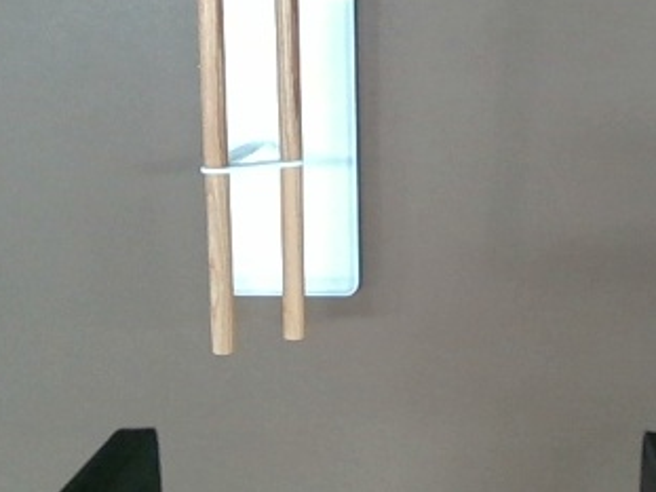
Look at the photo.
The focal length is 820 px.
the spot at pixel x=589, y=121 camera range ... 599 mm
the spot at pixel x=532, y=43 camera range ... 592 mm
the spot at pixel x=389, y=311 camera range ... 658 mm
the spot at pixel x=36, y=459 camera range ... 734 mm
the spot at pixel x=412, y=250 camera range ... 643 mm
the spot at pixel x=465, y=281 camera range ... 642 mm
